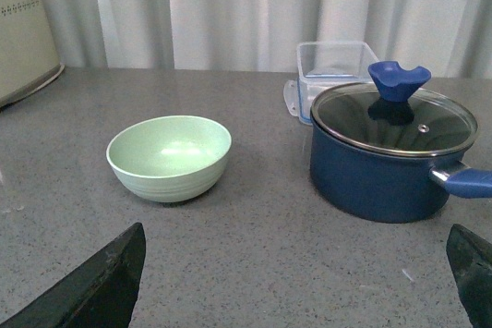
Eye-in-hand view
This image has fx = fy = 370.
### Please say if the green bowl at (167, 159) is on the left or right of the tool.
left

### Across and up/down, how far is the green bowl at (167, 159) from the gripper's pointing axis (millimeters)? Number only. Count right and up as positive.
[-123, -170]

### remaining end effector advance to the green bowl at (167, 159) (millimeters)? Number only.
316

